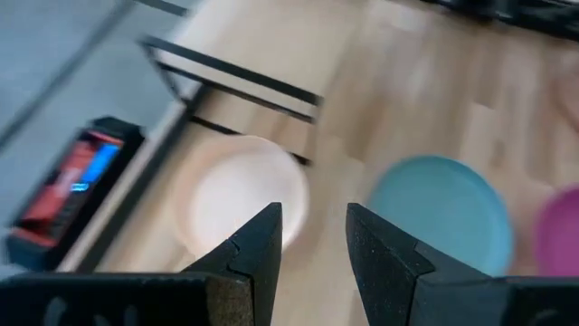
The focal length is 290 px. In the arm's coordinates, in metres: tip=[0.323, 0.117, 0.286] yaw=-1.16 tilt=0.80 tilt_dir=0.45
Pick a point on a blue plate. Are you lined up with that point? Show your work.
Blue plate: pixel (432, 196)
Spot straight below the gripper: (308, 280)
Gap right in the picture: about 0.180 m
Gap up in the picture: about 0.111 m
Picture right, in the arm's axes = (cos(yaw), sin(yaw)) = (cos(-1.16), sin(-1.16)) = (0.399, -0.917)
Picture up, in the arm's axes = (-sin(yaw), cos(yaw)) = (0.917, 0.399)
Move = gap right * picture right + gap up * picture up = 0.180 * (0.399, -0.917) + 0.111 * (0.917, 0.399) = (0.174, -0.121) m
New position = tip + move = (0.323, 0.117) + (0.174, -0.121) = (0.497, -0.004) m
Length of the move = sqrt(0.174^2 + (-0.121)^2) = 0.212 m
Lined up (within 0.02 m)? 0.212 >= 0.02, so no
